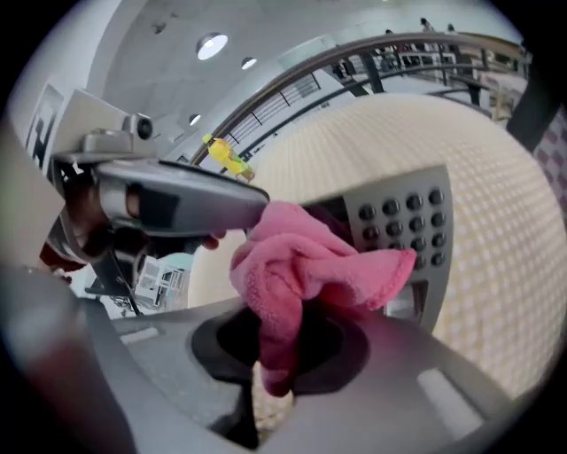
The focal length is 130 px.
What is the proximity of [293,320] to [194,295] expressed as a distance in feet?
1.533

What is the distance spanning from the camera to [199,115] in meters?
4.264

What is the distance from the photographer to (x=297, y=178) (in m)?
0.354

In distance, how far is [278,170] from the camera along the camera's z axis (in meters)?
0.435

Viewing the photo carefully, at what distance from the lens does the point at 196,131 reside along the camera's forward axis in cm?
493.0

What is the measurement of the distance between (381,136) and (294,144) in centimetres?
31.6

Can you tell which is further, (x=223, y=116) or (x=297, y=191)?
(x=223, y=116)

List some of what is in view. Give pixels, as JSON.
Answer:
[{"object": "pink cloth", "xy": [301, 267]}]

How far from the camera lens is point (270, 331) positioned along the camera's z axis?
0.223 feet

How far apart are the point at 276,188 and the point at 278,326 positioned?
1.183 ft

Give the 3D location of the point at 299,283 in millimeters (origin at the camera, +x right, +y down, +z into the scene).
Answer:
(8, 31, 70)

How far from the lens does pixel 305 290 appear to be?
7.0 centimetres

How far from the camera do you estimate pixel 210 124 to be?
16.217 ft

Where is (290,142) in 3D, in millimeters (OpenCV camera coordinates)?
(24, -355, 507)

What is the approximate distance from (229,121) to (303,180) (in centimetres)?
79.7

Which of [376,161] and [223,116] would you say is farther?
[223,116]

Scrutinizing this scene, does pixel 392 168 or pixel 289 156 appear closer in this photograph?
pixel 392 168

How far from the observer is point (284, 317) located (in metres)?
0.068
